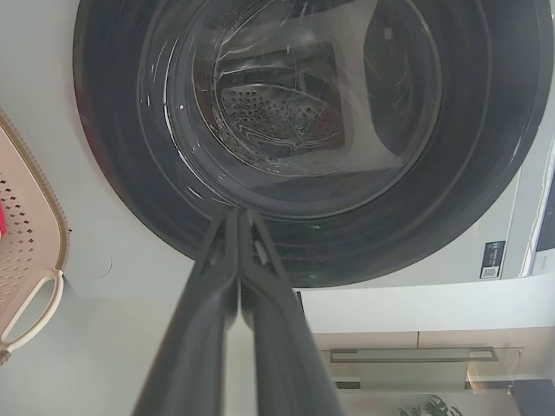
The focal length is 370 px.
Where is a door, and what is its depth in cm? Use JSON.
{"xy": [109, 114], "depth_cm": 37.2}
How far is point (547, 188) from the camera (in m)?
0.382
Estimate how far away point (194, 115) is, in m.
0.445
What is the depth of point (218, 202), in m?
0.467
